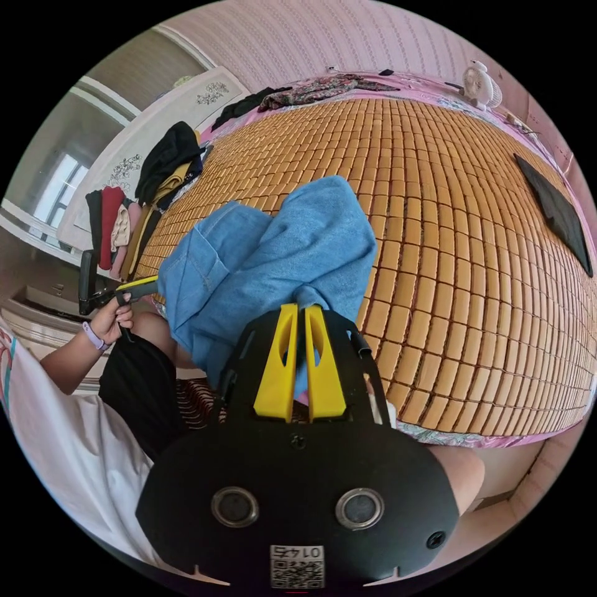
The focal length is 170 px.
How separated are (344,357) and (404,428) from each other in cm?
18.0

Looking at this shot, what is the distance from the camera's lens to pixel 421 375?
14.7 cm

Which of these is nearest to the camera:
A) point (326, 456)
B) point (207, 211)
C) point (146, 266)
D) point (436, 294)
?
point (326, 456)

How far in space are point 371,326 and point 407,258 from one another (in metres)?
0.091

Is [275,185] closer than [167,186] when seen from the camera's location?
Yes

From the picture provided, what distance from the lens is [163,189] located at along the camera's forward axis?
0.441 metres

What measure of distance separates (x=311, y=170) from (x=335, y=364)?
0.347 meters

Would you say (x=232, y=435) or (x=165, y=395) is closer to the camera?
(x=232, y=435)

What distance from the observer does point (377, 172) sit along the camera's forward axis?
0.219 m

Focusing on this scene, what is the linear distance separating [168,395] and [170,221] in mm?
544

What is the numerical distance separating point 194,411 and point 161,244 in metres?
0.504

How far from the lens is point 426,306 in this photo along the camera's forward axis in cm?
16.0

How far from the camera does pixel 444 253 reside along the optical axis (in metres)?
0.161

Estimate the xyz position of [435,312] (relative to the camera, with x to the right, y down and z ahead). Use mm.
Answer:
(147, 9, 156)

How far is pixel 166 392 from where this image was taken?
0.264m

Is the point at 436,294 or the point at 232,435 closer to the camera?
the point at 232,435

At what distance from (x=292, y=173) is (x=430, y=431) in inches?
18.65

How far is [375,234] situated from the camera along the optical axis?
0.201 m

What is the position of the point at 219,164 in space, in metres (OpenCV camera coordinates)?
(-0.268, -0.471, 0.441)

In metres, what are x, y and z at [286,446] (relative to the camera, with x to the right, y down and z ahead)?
(-0.004, 0.043, 0.042)

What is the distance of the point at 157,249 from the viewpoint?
458mm

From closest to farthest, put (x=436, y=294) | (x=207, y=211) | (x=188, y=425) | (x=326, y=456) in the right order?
(x=326, y=456), (x=436, y=294), (x=188, y=425), (x=207, y=211)

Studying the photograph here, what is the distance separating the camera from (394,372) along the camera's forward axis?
0.160 m
